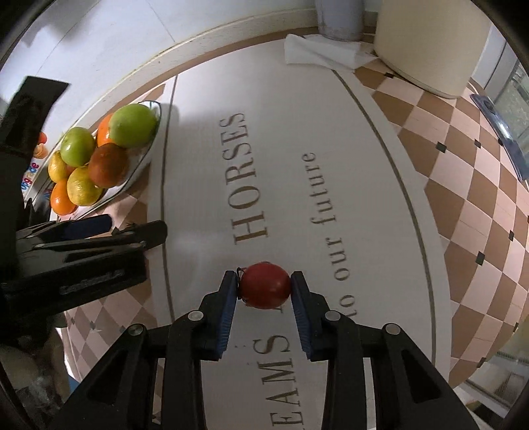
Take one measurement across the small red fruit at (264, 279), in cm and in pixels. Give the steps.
True span ≈ 2.8 cm
Endpoints: (264, 261), (264, 309)
Span in pixels = 309 − 261 = 48 px
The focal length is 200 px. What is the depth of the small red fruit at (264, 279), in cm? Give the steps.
Distance from the camera = focal length × true span ÷ span in pixels = 200 × 2.8 ÷ 48 = 11.7 cm
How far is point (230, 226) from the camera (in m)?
0.170
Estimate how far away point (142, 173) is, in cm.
21.3
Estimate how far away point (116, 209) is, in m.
0.212
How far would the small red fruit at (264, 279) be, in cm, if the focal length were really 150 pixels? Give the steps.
Distance from the camera = focal length × true span ÷ span in pixels = 150 × 2.8 ÷ 48 = 8.8 cm
